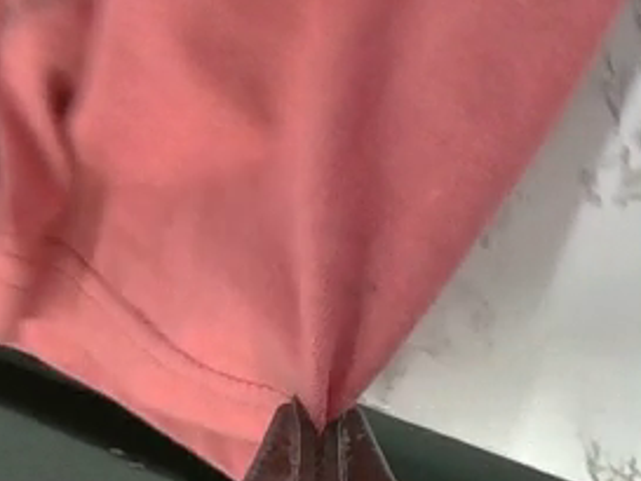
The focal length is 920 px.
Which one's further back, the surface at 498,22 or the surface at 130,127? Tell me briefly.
The surface at 130,127, I'd say.

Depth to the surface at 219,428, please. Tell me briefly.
About 0.187 metres.

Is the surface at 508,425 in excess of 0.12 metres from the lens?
Yep.

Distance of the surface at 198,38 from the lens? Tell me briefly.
Looks like 0.166 metres.

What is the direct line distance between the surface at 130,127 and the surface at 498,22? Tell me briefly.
Best guess: 0.073 metres.

